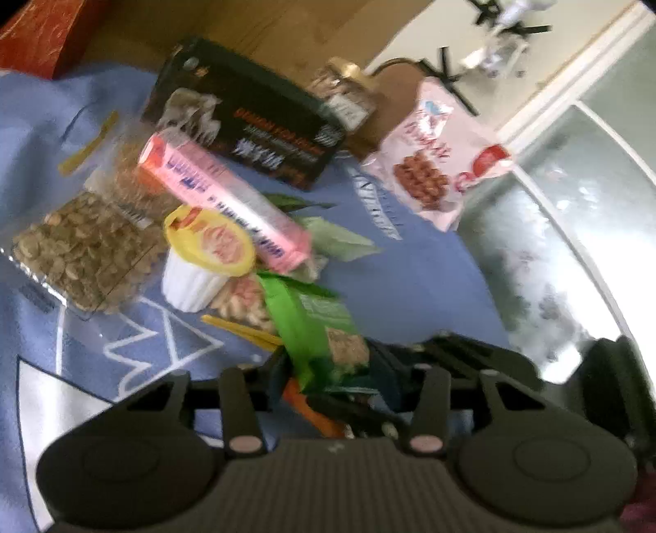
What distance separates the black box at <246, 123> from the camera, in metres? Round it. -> 0.24 m.
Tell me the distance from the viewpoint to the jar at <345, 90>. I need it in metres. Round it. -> 0.36 m.
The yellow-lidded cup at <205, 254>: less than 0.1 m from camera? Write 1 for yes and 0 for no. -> 0
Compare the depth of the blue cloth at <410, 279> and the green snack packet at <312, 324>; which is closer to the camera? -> The green snack packet.
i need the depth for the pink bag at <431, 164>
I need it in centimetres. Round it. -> 50 cm.
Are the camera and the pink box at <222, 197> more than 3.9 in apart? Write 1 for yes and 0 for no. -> 1
